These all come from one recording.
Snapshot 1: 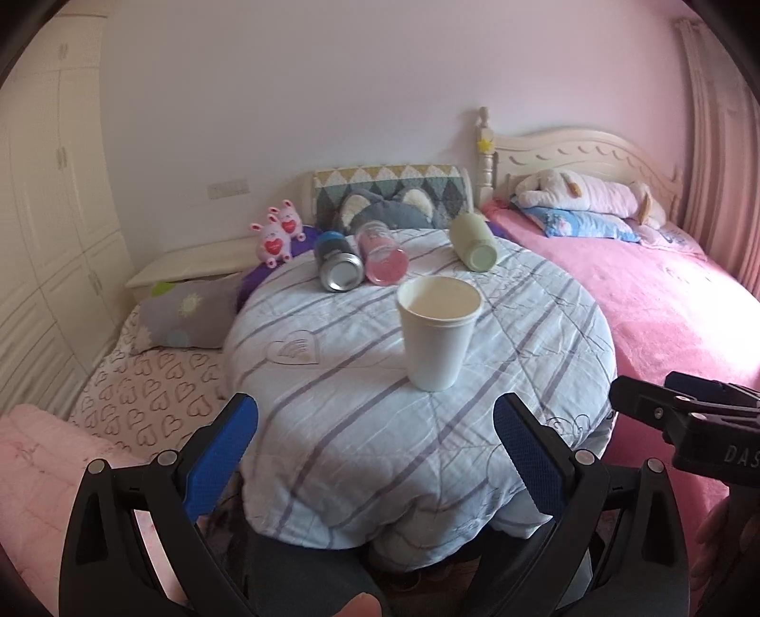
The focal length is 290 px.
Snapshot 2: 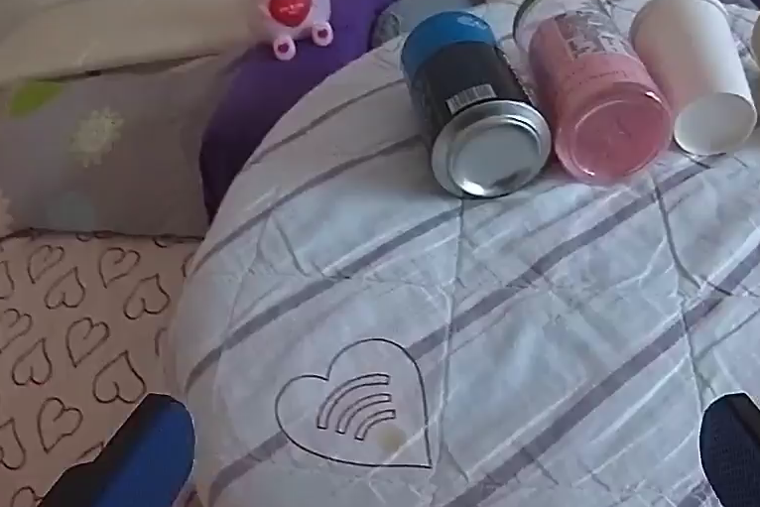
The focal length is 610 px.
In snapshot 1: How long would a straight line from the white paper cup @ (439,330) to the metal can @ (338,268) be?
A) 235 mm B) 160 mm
A) 235 mm
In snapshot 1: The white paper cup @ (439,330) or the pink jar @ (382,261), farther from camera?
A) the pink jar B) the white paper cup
A) the pink jar
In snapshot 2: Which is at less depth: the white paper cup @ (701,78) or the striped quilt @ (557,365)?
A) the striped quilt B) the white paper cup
A) the striped quilt
